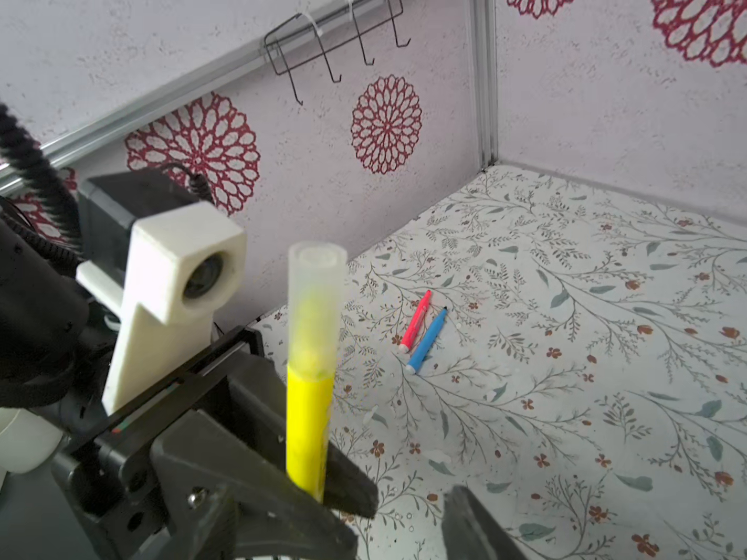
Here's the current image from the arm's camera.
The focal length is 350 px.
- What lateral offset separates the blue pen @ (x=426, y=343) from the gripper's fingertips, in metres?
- right by 0.127m
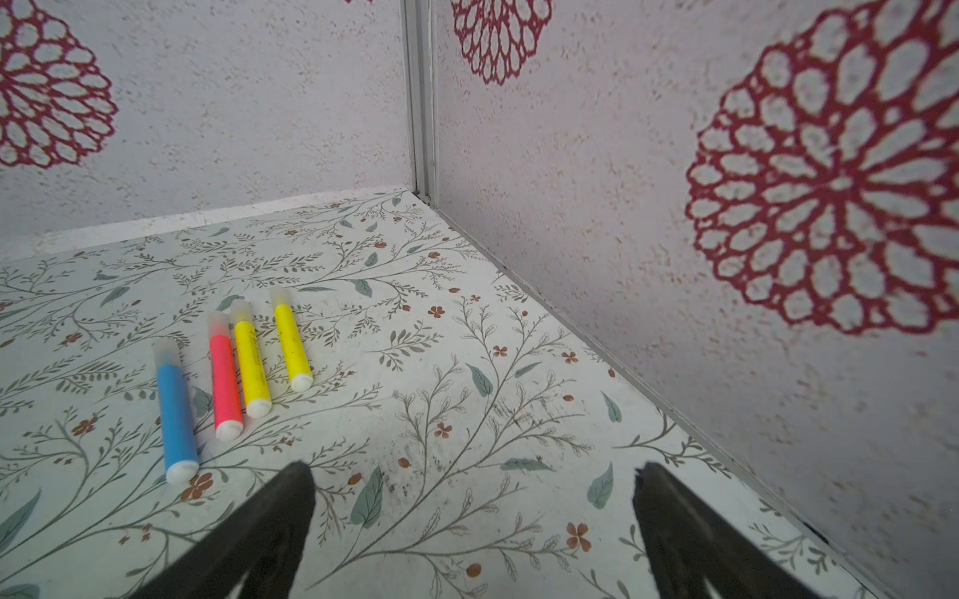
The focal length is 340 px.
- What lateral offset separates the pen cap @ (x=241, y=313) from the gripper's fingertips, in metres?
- left by 0.223m
